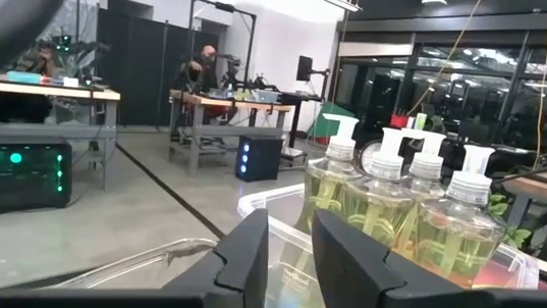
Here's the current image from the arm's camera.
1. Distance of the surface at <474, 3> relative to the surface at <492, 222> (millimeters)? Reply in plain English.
The Euclidean distance from the surface at <492, 222> to the surface at <474, 3> measures 4524 millimeters.
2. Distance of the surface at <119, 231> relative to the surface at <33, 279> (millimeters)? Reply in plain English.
The Euclidean distance from the surface at <33, 279> to the surface at <119, 231> measures 630 millimeters.
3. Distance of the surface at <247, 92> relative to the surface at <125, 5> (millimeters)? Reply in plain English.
The Euclidean distance from the surface at <125, 5> to the surface at <247, 92> measures 1989 millimeters.
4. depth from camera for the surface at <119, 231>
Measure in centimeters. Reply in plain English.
Relative to the camera, the surface at <119, 231> sits at a depth of 221.6 centimeters.
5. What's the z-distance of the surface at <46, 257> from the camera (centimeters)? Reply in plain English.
The surface at <46, 257> has a depth from the camera of 182.6 centimeters.
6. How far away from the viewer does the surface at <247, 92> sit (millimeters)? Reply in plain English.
The depth of the surface at <247, 92> is 3988 millimeters.
